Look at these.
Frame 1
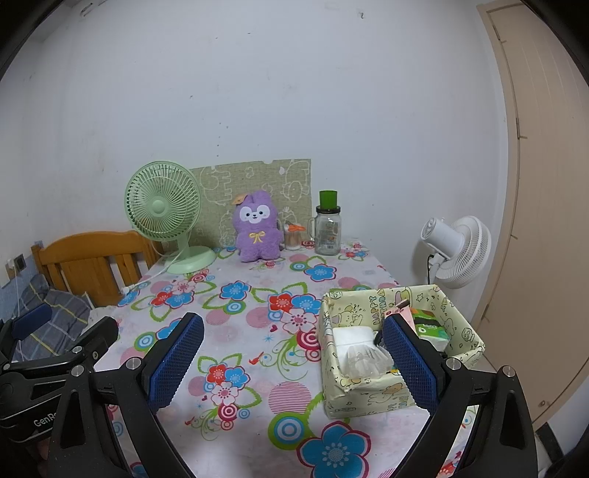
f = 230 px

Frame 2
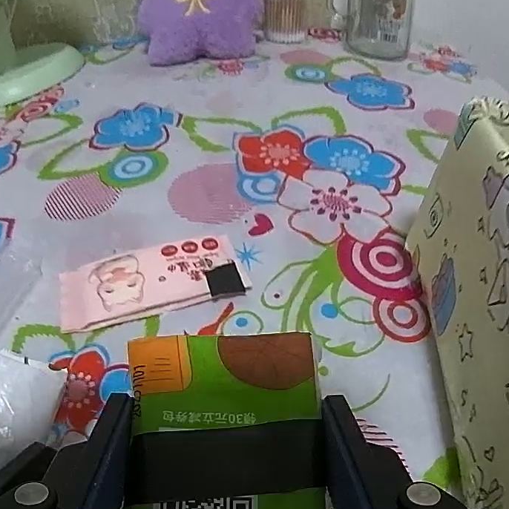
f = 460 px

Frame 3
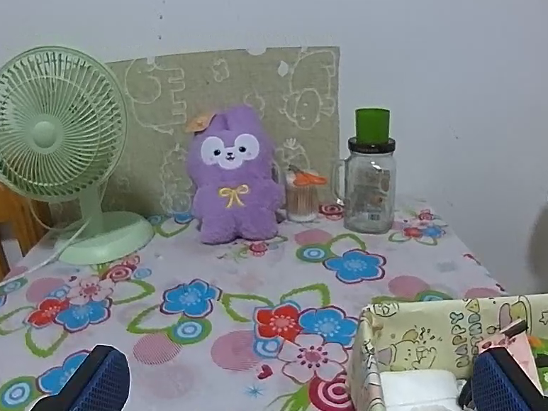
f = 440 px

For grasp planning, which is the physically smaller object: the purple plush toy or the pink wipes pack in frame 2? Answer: pink wipes pack
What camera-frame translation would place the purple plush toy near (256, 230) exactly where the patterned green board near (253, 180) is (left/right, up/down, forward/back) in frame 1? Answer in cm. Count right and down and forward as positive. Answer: -2.4, -17.0, 6.3
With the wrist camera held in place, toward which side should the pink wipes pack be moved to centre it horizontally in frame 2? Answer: right
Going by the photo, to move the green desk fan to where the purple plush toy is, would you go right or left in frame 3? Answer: right
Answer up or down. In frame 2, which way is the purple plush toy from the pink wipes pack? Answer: up
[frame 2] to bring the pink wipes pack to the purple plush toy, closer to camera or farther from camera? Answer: farther
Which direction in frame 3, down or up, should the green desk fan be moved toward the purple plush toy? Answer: down
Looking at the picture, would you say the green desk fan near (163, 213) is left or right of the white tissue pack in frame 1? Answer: left
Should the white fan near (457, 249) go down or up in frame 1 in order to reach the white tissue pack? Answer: down
